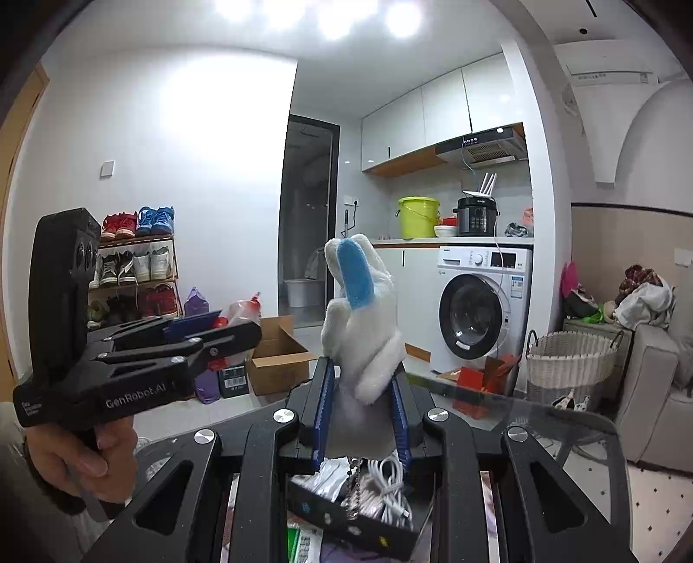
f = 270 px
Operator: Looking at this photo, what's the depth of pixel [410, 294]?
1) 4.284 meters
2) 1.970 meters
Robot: 2
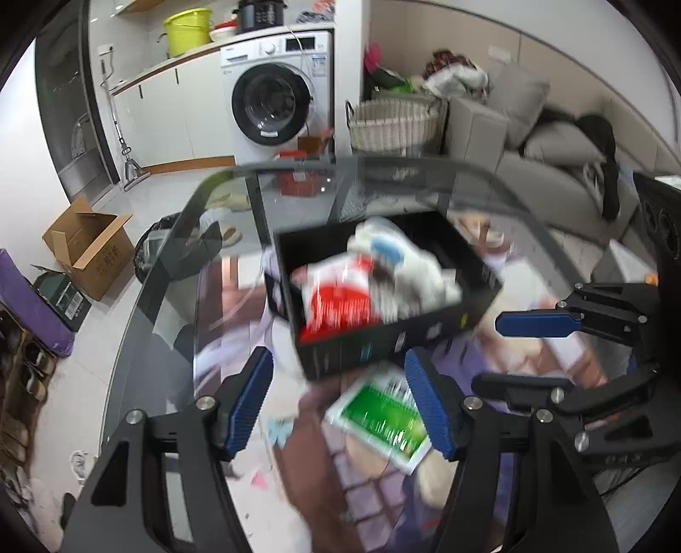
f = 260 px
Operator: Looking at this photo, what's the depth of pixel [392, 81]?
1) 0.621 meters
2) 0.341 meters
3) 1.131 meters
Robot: 3
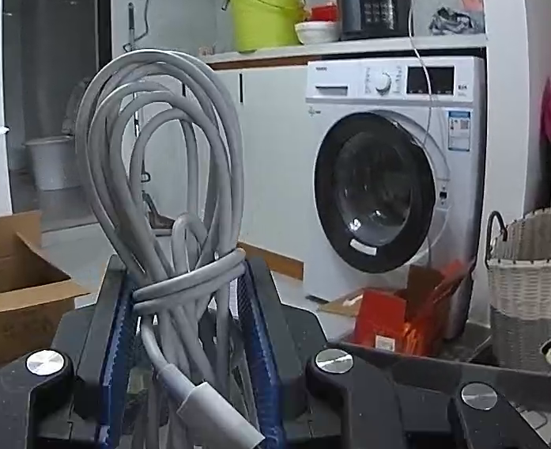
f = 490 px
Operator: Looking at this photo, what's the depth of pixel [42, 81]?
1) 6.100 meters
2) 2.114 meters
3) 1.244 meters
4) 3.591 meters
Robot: 2
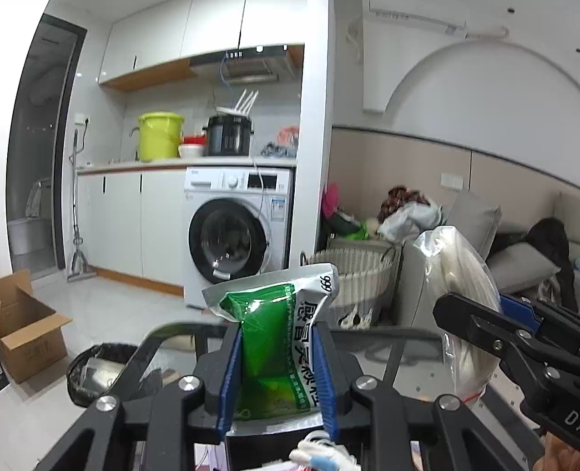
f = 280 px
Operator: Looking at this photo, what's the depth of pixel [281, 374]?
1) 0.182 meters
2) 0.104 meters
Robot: 2
